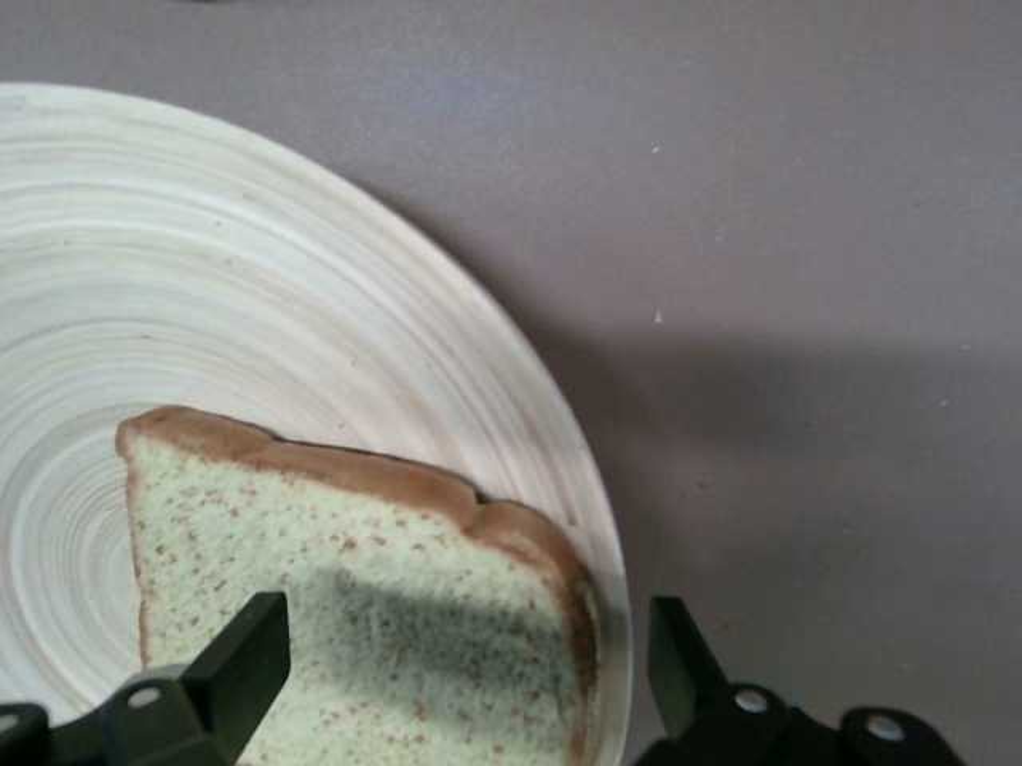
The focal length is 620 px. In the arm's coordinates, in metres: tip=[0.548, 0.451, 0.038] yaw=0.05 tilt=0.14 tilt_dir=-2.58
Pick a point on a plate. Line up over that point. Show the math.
Plate: pixel (189, 264)
Going straight down, the gripper lands at: (474, 610)
Error right in the picture ≈ -0.079 m
Error up in the picture ≈ 0.091 m
Picture right, in the arm's axes = (cos(yaw), sin(yaw)) = (cos(0.05), sin(0.05)) = (0.999, 0.050)
Picture up, in the arm's axes = (-sin(yaw), cos(yaw)) = (-0.050, 0.999)
Move = error right × picture right + error up × picture up = -0.079 × (0.999, 0.050) + 0.091 × (-0.050, 0.999) = (-0.083, 0.087) m
Goal = tip + move = (0.548, 0.451) + (-0.083, 0.087) = (0.465, 0.538) m
Distance to move = √((-0.083)² + 0.087²) = 0.120 m
Already lined up (within 0.02 m)? 0.120 ≥ 0.02, so no
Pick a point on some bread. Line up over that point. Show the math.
Bread: pixel (441, 605)
Going straight down, the gripper lands at: (474, 610)
Error right in the picture ≈ -0.007 m
Error up in the picture ≈ 0.005 m
Picture right, in the arm's axes = (cos(yaw), sin(yaw)) = (cos(0.05), sin(0.05)) = (0.999, 0.050)
Picture up, in the arm's axes = (-sin(yaw), cos(yaw)) = (-0.050, 0.999)
Move = error right × picture right + error up × picture up = -0.007 × (0.999, 0.050) + 0.005 × (-0.050, 0.999) = (-0.007, 0.005) m
Goal = tip + move = (0.548, 0.451) + (-0.007, 0.005) = (0.541, 0.456) m
Distance to move = √((-0.007)² + 0.005²) = 0.009 m
Already lined up (within 0.02 m)? 0.009 < 0.02, so yes
